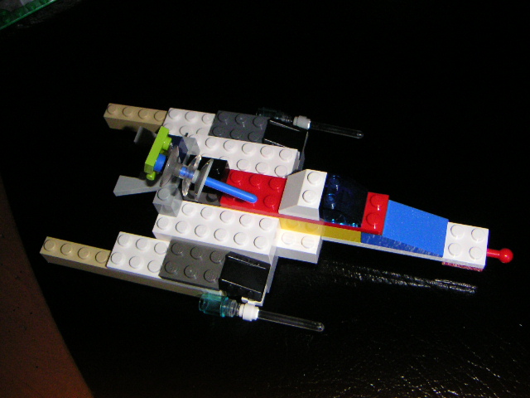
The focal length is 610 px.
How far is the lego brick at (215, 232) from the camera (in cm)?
24.5
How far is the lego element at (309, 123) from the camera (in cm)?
27.1
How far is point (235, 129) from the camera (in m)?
0.26
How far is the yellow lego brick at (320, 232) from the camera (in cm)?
24.2
